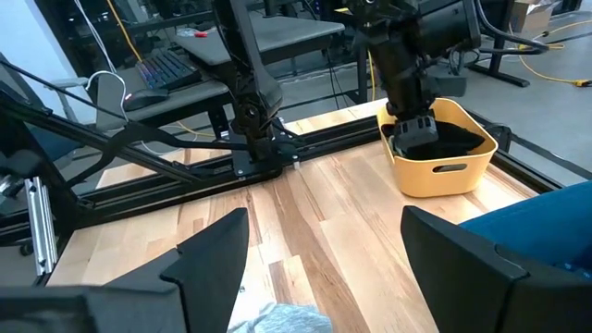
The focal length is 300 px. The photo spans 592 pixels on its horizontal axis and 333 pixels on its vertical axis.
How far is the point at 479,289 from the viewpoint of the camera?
0.067 m

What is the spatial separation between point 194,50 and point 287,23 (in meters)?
0.417

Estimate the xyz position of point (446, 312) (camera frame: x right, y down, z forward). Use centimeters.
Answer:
(3.8, 3.9, 7.9)

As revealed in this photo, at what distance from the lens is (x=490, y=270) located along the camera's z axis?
2.48 inches

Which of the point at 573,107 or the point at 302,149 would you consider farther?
the point at 573,107

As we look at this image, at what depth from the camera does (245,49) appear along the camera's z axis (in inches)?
18.59

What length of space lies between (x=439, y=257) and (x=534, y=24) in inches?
189.19

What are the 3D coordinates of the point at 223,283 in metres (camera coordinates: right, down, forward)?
(-0.021, 0.031, 0.078)

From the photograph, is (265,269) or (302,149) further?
(302,149)

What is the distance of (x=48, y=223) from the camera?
1.566ft

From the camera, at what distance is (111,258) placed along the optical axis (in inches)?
17.92

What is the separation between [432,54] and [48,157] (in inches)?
23.75

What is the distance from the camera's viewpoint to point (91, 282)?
1.382ft

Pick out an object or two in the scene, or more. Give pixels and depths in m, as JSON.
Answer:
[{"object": "orange tub", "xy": [437, 168], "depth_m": 0.426}]

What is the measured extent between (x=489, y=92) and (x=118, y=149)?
10.134 feet

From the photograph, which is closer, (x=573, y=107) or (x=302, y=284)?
(x=302, y=284)

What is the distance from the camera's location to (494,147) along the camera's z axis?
419 millimetres

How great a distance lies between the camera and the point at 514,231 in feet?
0.850
